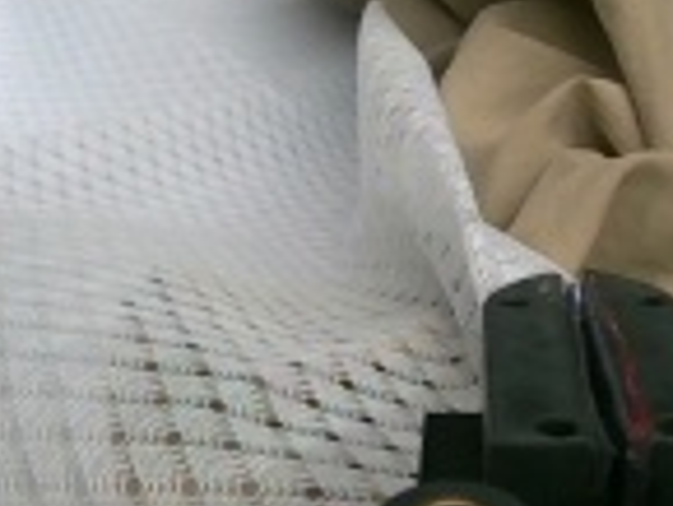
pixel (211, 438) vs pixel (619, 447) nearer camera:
Pixel (619, 447)
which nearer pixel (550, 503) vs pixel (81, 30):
Pixel (550, 503)
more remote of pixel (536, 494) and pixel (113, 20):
Pixel (113, 20)
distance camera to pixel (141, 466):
5.5 inches
